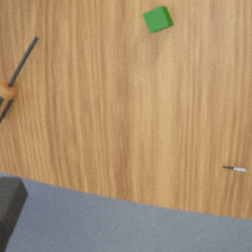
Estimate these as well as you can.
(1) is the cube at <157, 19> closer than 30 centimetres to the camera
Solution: yep
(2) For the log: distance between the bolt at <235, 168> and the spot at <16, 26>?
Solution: about 26.8 centimetres
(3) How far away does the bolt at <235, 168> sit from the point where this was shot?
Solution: about 26.3 centimetres
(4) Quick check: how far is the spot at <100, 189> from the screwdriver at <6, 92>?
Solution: about 14.8 centimetres
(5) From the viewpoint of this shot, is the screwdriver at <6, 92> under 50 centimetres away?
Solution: yep
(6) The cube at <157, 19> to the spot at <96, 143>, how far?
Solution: about 14.4 centimetres
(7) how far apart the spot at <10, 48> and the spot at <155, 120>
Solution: about 18.2 centimetres
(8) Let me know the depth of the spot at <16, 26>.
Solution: about 30.7 centimetres
